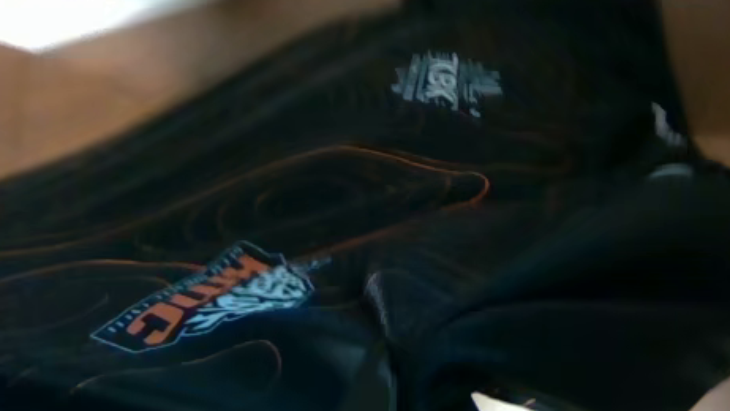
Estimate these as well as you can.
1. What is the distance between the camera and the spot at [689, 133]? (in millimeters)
It's about 330 mm away.
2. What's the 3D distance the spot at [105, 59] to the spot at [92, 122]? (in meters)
Around 0.099 m.
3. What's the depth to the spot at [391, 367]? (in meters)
I'd say 0.080 m.
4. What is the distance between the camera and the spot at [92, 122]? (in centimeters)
Maybe 81.5 cm.
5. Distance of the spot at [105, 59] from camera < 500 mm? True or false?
false
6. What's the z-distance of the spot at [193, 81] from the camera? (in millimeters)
Around 666 mm.
